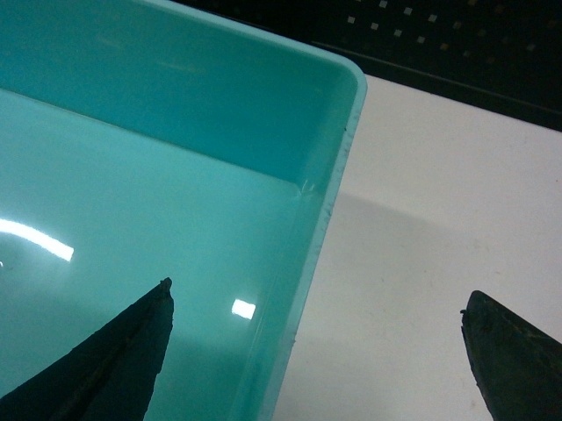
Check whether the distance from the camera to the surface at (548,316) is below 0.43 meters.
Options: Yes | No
Yes
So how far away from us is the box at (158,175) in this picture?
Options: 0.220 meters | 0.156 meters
0.220 meters
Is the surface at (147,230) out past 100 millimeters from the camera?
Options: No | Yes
Yes
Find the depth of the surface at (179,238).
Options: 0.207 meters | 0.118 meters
0.207 meters
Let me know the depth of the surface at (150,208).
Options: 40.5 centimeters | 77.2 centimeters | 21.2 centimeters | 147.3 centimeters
21.2 centimeters
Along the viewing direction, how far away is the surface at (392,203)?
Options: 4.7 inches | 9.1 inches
9.1 inches
